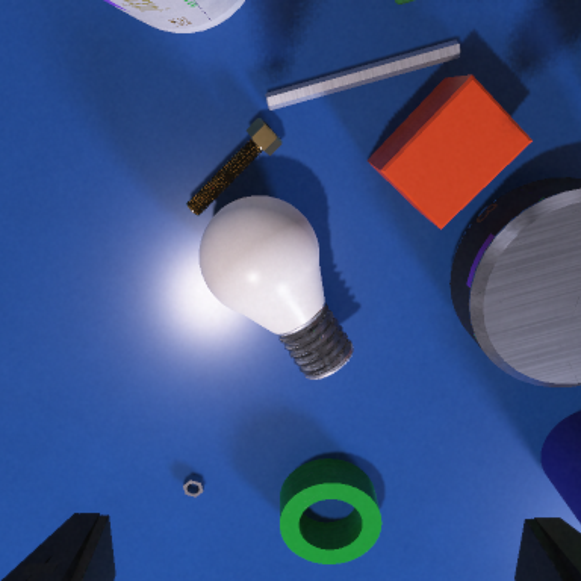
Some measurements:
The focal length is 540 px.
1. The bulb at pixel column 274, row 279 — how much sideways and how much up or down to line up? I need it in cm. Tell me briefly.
Shift 0.7 cm left and 1.0 cm up.
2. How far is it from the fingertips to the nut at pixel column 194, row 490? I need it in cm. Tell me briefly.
Looks like 21.3 cm.
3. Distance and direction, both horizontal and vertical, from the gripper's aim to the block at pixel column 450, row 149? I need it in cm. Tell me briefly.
Adjust 5.6 cm right and 5.6 cm up.
